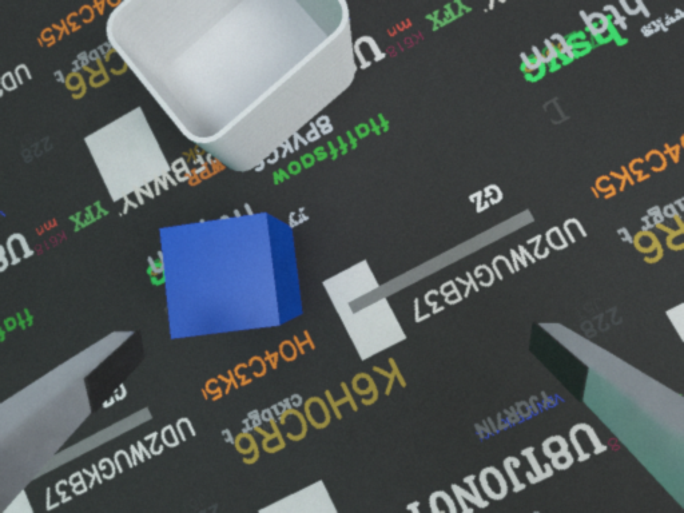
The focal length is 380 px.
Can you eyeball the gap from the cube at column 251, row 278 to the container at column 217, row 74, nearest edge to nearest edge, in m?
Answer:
0.03
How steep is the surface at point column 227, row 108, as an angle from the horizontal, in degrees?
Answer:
0
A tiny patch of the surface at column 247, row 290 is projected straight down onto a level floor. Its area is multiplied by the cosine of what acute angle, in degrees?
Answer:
0
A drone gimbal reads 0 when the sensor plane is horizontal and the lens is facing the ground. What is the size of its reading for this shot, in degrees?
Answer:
6
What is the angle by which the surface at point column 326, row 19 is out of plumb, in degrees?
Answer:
0
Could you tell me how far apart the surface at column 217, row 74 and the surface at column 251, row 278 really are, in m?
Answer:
0.11
